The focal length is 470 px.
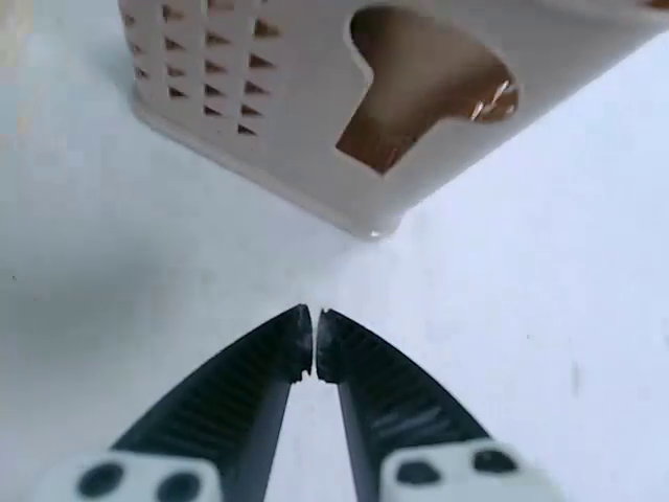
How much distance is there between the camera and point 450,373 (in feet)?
0.78

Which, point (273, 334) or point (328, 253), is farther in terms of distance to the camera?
point (328, 253)

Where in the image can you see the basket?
[261,126]

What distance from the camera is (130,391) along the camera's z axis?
7.70 inches

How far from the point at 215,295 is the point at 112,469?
144mm

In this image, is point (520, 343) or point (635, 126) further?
point (635, 126)

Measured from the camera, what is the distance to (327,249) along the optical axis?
0.782ft

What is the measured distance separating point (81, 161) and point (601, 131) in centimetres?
31.3

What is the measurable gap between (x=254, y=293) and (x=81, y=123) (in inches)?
4.57

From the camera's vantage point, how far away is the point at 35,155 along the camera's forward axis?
21.5 cm

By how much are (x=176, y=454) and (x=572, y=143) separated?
0.30 metres

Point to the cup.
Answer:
(418, 105)

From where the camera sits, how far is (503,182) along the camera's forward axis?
282 mm

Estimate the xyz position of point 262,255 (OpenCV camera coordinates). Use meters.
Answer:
(-0.040, 0.002, 0.228)

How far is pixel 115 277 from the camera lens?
0.681 ft

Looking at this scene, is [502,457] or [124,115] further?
[124,115]

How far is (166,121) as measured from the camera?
23.0cm

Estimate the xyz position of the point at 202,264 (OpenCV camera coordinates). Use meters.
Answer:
(-0.067, 0.006, 0.219)

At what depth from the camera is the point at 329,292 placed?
9.13 inches
